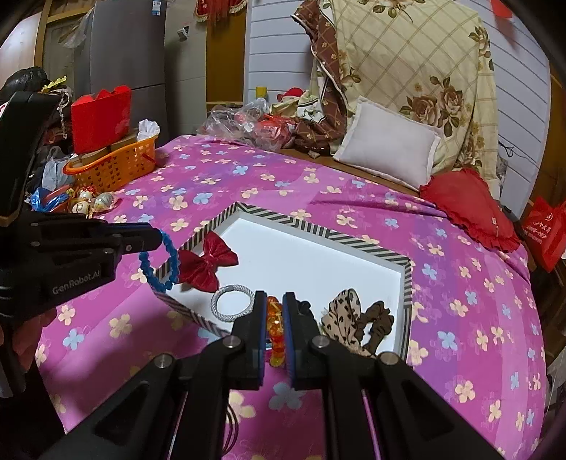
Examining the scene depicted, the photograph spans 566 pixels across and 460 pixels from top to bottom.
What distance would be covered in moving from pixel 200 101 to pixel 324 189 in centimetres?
136.6

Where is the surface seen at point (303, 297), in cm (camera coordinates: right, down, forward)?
(2.9, 9.2, 29.1)

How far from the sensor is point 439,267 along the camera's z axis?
36.0 cm

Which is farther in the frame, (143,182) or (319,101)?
(319,101)

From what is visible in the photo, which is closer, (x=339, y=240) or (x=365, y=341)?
(x=365, y=341)

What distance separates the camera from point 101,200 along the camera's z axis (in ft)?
1.323

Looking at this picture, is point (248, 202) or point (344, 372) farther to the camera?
point (248, 202)

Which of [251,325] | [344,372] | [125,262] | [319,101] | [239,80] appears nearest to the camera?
[344,372]

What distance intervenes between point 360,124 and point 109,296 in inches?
40.49

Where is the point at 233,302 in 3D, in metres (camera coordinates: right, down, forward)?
(-0.064, 0.096, 0.275)

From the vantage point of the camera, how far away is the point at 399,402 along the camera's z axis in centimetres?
4.1

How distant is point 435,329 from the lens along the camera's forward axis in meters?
0.251

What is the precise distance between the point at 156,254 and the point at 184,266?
0.334 ft

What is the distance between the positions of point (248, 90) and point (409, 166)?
101.8 cm

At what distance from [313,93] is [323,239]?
34.75 inches

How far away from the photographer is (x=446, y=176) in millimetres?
642

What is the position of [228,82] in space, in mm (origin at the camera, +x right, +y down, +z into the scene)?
(-332, -955, 1169)

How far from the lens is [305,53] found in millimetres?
893

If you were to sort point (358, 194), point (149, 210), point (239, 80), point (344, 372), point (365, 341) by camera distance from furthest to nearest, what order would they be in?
1. point (239, 80)
2. point (358, 194)
3. point (149, 210)
4. point (365, 341)
5. point (344, 372)

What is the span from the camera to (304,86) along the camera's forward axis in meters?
1.001

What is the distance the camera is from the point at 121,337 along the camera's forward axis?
204 mm

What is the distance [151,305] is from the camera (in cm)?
25.3

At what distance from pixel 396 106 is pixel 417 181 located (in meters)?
0.385
